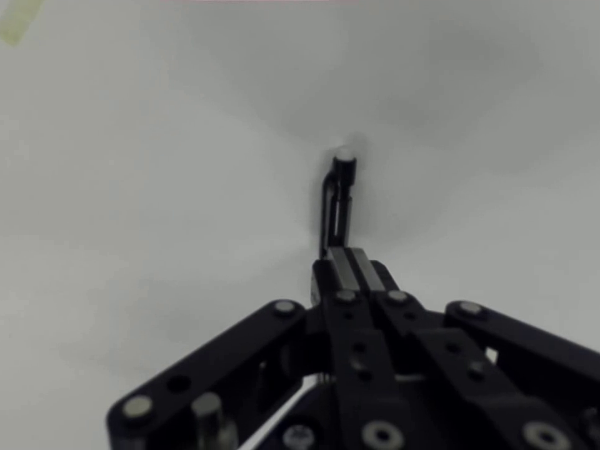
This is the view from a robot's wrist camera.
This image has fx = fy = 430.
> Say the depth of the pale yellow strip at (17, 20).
Approximately 13.7 cm.
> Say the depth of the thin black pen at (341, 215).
Approximately 16.9 cm.
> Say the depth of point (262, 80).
Approximately 14.9 cm.
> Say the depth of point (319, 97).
Approximately 15.2 cm.
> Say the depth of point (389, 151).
Approximately 16.2 cm.
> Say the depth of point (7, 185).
Approximately 16.0 cm.
